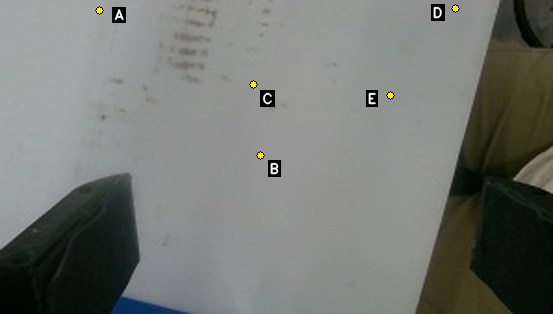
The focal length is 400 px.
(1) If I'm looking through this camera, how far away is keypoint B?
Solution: 33.2 centimetres
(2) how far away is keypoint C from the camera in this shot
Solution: 33.0 centimetres
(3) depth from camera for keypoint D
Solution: 33.7 centimetres
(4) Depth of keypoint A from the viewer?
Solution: 32.1 centimetres
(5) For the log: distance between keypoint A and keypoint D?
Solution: 29.0 centimetres
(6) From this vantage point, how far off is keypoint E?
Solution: 33.7 centimetres
